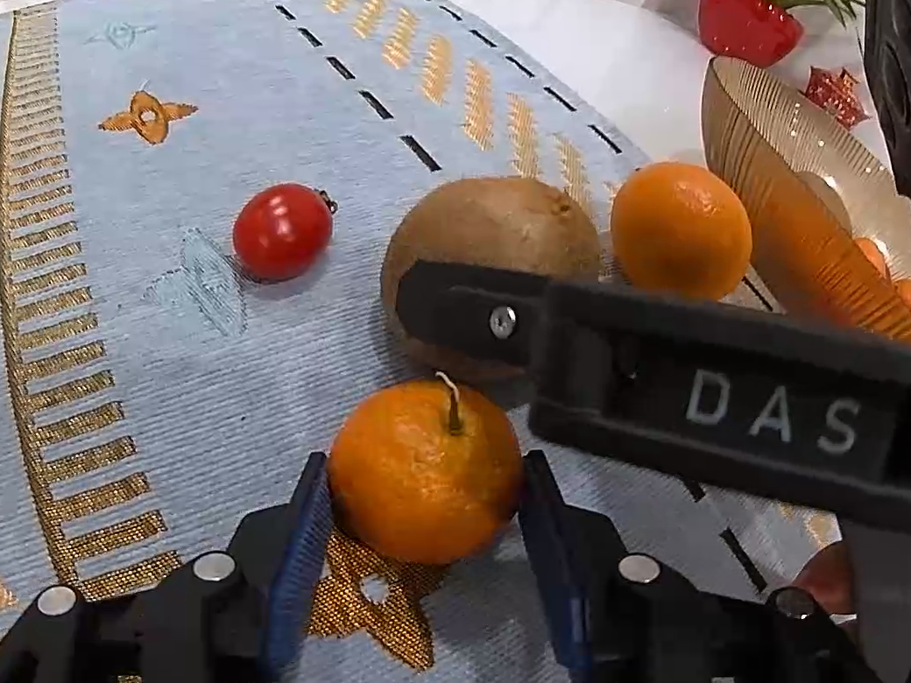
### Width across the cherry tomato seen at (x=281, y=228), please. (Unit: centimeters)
2.9 cm

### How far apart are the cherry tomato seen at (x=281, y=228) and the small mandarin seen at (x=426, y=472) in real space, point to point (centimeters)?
8.3 cm

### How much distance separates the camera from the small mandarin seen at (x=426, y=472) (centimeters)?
10.1 cm

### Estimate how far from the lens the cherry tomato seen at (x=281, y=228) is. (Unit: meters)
0.147 m

